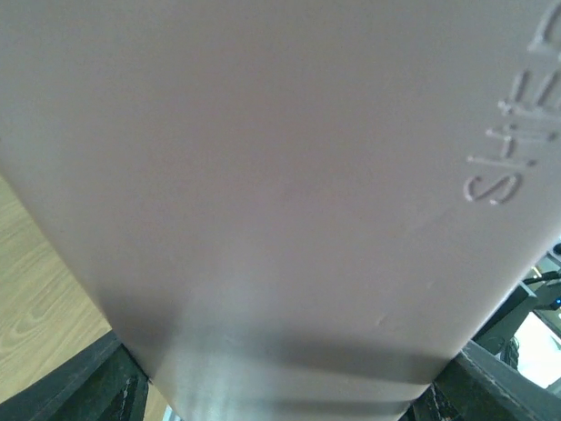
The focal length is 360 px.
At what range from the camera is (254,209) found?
0.158ft

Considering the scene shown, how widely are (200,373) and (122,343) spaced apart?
18 millimetres

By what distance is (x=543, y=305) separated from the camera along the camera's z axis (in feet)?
1.586

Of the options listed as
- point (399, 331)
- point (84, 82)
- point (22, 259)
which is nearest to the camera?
point (84, 82)

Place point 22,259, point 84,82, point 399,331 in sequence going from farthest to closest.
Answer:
point 22,259, point 399,331, point 84,82

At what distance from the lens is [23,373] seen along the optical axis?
0.343 metres

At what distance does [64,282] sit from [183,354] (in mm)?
456

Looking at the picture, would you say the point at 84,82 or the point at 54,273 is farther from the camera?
the point at 54,273

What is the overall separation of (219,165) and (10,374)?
16.39 inches

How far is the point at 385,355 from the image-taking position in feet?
0.219

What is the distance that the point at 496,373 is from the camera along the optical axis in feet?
0.207

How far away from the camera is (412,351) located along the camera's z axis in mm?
66

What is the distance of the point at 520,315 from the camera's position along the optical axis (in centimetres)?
39.3

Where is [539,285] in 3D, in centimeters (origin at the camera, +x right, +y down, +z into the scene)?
(35.6, 10.3, 48.7)

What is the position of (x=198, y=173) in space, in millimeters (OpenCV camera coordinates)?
(-10, -5, 45)

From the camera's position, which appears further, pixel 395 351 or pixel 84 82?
pixel 395 351

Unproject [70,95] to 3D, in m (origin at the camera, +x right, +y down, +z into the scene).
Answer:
(-0.024, -0.013, 0.040)

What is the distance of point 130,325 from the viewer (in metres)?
0.068

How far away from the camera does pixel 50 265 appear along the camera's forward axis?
0.446 metres

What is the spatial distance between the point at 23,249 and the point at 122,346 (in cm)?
45.3

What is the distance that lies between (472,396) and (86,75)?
2.96 inches

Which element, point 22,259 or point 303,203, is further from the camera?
point 22,259

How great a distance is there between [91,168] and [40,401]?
0.038 metres
